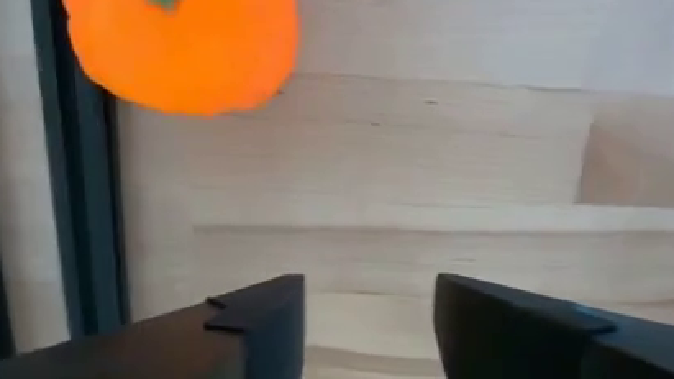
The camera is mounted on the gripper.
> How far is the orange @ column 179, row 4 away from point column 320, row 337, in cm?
15.6 centimeters
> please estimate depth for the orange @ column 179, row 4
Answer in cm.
14.3 centimeters
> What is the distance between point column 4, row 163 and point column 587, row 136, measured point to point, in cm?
23.6 centimeters
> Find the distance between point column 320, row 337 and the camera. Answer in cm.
24.0 centimeters
